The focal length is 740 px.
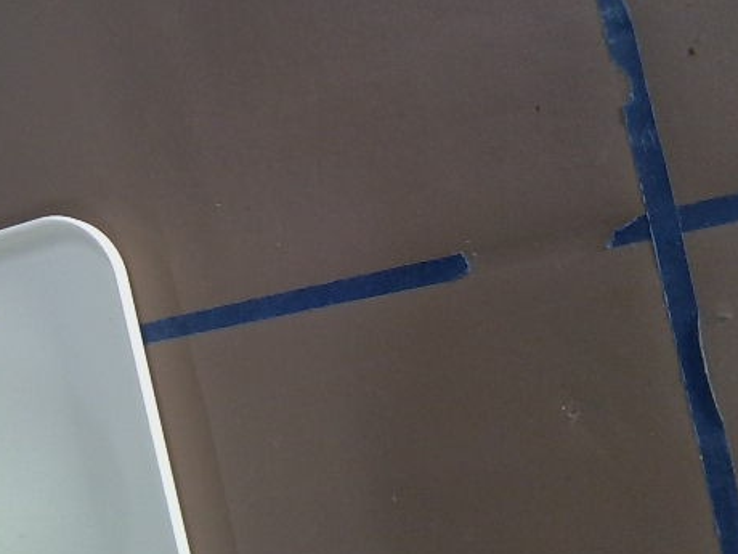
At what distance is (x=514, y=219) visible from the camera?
0.952 ft

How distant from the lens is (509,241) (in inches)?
11.47

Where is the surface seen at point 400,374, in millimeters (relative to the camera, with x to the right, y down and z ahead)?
(13, 40, 306)

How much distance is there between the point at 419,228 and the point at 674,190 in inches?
3.70

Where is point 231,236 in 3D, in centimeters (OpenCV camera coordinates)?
(-6.0, -1.7, 31.9)

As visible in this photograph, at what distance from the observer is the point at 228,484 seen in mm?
329

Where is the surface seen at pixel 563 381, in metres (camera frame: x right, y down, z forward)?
(0.074, 0.040, 0.291)

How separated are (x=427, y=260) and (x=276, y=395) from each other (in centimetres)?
8.8

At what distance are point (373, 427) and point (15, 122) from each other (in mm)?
220

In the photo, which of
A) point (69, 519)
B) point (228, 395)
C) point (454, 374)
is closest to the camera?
point (454, 374)

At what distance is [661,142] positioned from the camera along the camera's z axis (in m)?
0.276

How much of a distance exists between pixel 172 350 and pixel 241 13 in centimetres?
15.1

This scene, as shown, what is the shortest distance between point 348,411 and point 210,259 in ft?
0.292

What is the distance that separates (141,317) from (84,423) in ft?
0.195

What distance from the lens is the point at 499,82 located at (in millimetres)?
287

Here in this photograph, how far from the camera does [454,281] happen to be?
29.8cm

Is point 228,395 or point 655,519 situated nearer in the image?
point 655,519

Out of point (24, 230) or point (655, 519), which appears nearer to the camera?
point (655, 519)

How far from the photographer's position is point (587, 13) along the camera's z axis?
27.8 centimetres

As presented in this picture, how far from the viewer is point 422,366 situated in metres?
0.304

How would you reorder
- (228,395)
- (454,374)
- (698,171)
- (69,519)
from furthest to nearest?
(69,519)
(228,395)
(454,374)
(698,171)

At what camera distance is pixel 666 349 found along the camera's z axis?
0.282m

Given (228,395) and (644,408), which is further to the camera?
(228,395)
